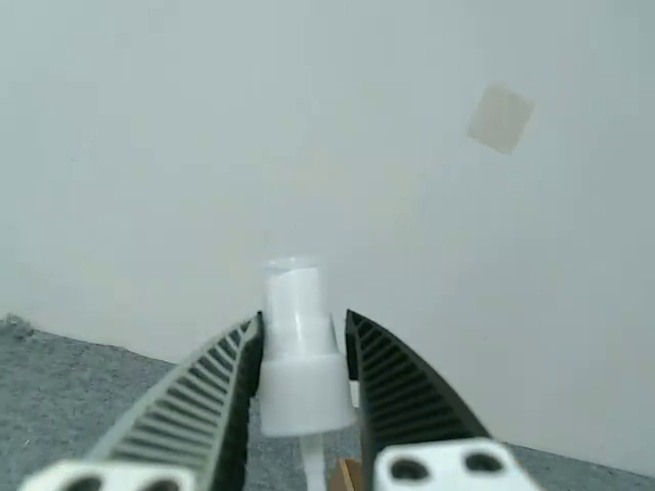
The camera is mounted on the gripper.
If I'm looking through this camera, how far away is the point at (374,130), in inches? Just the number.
18.4
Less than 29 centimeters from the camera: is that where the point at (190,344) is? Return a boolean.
false
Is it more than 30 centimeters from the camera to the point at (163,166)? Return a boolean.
true
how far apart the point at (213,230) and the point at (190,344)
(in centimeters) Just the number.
13.5
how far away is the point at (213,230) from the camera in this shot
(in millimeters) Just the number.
493
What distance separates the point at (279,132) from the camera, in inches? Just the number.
18.3
